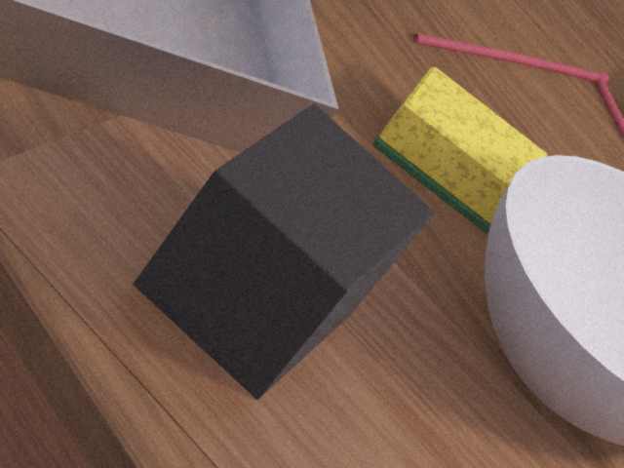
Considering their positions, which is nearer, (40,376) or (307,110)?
(40,376)

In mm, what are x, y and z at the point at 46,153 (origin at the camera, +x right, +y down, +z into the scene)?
(-134, -41, 959)

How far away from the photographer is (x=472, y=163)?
1110 mm

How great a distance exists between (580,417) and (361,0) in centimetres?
36.6

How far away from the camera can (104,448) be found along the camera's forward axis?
86.1 cm

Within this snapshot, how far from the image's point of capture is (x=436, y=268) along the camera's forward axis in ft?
3.533

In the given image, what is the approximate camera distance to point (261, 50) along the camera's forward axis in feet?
3.699

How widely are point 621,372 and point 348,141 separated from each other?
249 millimetres

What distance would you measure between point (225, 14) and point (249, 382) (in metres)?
0.299

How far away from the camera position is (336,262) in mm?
879

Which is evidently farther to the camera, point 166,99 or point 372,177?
point 166,99

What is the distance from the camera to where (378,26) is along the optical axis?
1229 mm

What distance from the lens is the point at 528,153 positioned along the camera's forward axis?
114.3cm

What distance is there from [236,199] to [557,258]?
0.295 m

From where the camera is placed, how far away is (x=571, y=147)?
125.7cm

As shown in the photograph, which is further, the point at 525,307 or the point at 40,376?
the point at 525,307

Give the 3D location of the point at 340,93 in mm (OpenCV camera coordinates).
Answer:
(17, -85, 1150)
